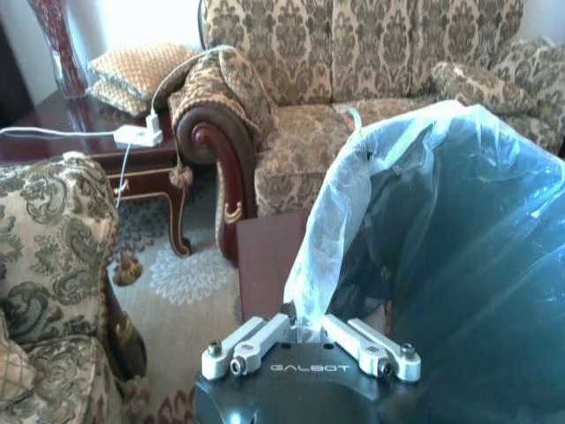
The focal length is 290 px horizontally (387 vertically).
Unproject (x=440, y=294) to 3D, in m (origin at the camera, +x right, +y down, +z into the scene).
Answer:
(0.171, 0.067, 0.319)

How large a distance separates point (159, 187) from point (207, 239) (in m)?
0.36

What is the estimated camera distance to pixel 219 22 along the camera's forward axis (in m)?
1.56

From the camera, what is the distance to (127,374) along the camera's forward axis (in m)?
0.95

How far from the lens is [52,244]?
712 millimetres

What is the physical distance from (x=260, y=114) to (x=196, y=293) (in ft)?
2.36

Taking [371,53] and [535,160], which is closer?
[535,160]

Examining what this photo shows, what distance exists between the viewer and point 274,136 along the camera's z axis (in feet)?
4.65

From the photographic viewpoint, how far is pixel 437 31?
5.813ft

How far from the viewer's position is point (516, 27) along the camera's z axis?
185.6 centimetres

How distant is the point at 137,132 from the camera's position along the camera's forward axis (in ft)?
4.20

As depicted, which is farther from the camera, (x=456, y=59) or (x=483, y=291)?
(x=456, y=59)

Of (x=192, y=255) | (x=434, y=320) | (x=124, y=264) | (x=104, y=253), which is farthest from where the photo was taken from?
(x=192, y=255)

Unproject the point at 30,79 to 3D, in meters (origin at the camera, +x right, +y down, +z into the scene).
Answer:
(-1.597, -0.632, 1.774)

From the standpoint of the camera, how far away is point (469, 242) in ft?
0.95

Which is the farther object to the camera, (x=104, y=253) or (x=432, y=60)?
(x=432, y=60)

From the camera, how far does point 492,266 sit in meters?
0.28

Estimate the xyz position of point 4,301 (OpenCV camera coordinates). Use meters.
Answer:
(-0.674, 0.156, 0.681)

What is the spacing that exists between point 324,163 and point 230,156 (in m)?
0.42

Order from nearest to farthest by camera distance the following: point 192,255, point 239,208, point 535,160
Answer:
1. point 535,160
2. point 239,208
3. point 192,255

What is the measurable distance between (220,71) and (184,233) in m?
0.73

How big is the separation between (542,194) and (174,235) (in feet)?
4.85

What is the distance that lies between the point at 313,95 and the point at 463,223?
1.56 m
